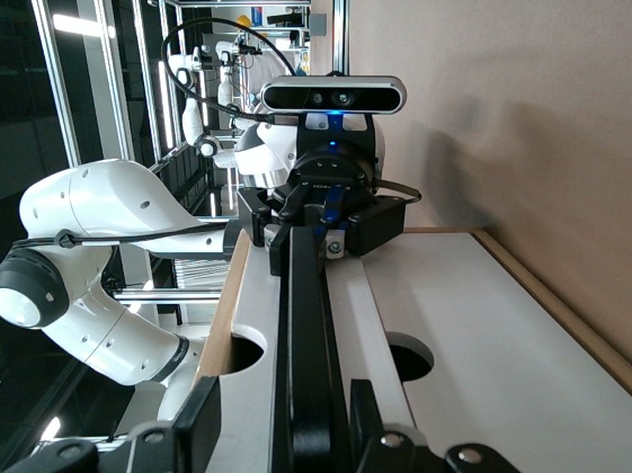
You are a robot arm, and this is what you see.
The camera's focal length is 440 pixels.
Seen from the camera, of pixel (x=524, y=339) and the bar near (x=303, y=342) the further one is pixel (x=524, y=339).
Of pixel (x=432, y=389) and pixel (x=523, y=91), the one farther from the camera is pixel (x=523, y=91).
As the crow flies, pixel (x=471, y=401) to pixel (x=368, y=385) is 6.3 cm.
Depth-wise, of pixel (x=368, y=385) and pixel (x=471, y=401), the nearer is pixel (x=368, y=385).
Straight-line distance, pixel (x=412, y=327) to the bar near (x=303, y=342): 9.1 cm.
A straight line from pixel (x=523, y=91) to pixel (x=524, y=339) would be 17.7 cm long.
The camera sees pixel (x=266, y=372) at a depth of 19.1 cm.
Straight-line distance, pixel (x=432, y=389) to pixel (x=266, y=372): 7.3 cm.
